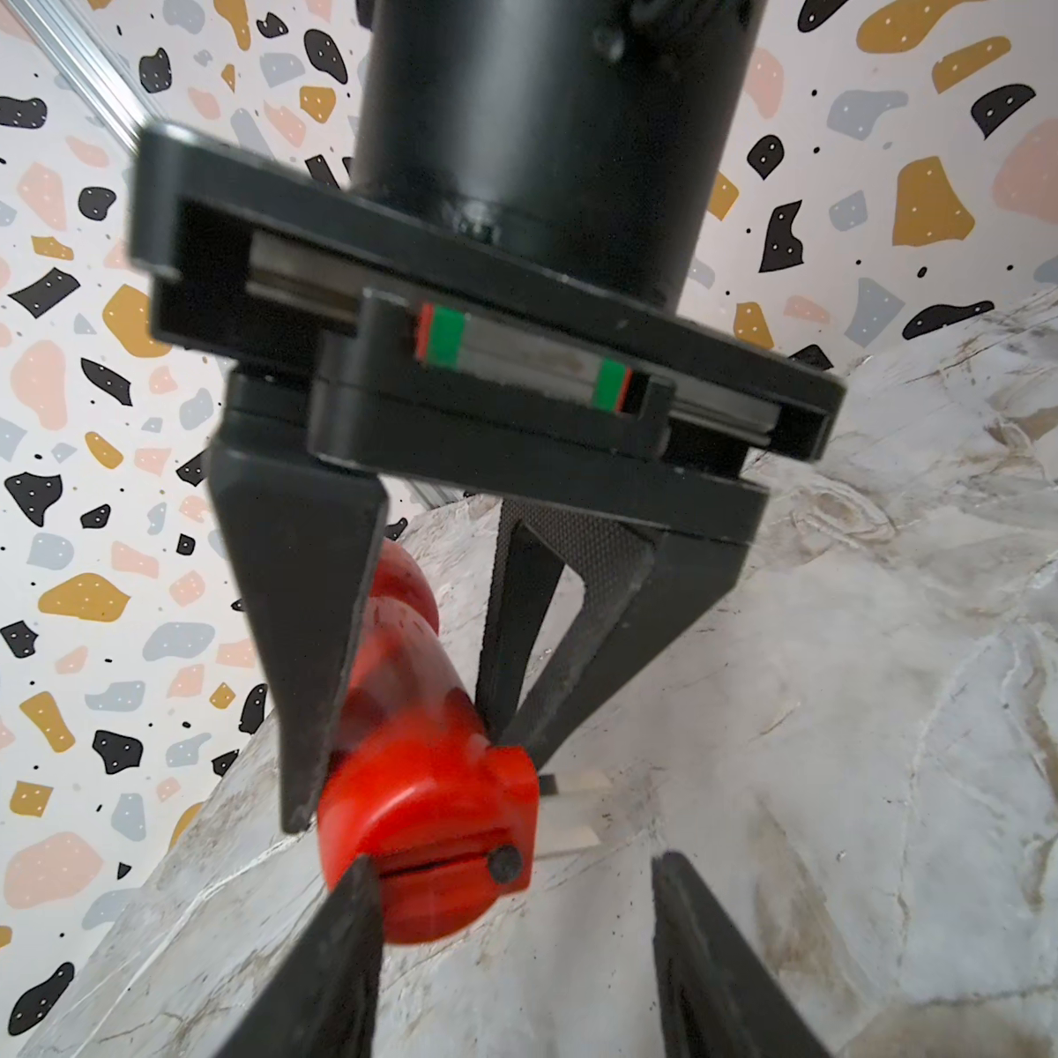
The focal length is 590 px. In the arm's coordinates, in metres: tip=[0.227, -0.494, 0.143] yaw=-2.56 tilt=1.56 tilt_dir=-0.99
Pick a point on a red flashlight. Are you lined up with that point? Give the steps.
Red flashlight: pixel (420, 798)
Where the gripper would land if lowered vertically: (515, 885)
Error right in the picture ~ -0.006 m
Error up in the picture ~ 0.006 m
Picture right, in the arm's axes = (cos(yaw), sin(yaw)) = (cos(-2.56), sin(-2.56)) = (-0.836, -0.549)
Picture up, in the arm's axes = (-sin(yaw), cos(yaw)) = (0.549, -0.836)
Move = error right * picture right + error up * picture up = -0.006 * (-0.836, -0.549) + 0.006 * (0.549, -0.836) = (0.008, -0.002) m
Target = tip + move = (0.227, -0.494) + (0.008, -0.002) = (0.235, -0.496) m
Distance to move = sqrt(0.008**2 + (-0.002)**2) = 0.008 m
Lined up (within 0.02 m)? 0.008 < 0.02, so yes
